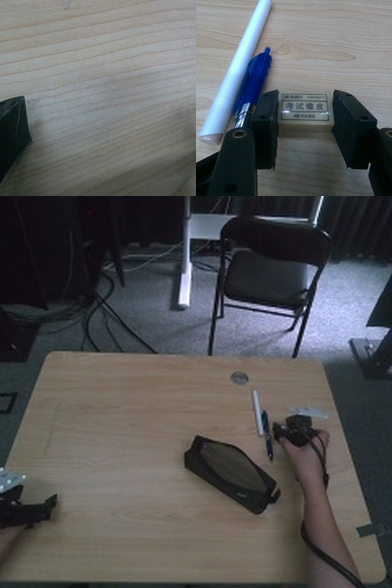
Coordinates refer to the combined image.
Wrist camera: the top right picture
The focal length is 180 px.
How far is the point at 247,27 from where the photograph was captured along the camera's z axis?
149 millimetres

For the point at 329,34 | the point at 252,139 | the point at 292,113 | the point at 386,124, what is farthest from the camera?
the point at 329,34

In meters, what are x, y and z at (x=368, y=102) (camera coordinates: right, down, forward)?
(0.050, 0.003, 0.121)

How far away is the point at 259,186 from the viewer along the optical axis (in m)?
0.094

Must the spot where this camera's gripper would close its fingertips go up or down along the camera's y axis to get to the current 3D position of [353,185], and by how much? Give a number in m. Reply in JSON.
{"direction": "down", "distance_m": 0.040}

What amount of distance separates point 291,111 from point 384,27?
0.424 ft

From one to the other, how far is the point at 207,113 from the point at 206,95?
0.016m

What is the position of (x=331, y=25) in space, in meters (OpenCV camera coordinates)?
(0.035, -0.066, 0.163)

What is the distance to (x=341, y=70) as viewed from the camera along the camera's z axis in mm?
135

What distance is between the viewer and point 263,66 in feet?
0.411

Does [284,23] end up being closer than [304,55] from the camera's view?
No

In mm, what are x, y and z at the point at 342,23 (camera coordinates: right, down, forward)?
(45, -69, 165)

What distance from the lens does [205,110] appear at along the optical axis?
118 mm

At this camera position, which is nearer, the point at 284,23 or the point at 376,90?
the point at 376,90

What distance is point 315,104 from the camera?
0.094m

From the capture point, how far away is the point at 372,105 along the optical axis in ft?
0.393

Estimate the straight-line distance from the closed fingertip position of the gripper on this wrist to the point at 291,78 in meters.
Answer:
0.029

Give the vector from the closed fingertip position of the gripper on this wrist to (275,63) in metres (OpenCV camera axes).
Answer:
(-0.019, -0.033, 0.027)

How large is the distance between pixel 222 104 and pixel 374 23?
149 millimetres

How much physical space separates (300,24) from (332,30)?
1.19 inches

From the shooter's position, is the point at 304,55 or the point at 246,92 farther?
the point at 304,55

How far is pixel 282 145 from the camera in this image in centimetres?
10.3

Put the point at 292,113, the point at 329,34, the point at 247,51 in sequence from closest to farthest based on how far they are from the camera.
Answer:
the point at 292,113, the point at 247,51, the point at 329,34

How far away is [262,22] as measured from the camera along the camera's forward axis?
154mm

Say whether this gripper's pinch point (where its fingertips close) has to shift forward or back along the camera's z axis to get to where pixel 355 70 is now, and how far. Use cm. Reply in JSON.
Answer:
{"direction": "forward", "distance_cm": 2.3}

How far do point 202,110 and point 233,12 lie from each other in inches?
4.35

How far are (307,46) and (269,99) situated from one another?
7.8 centimetres
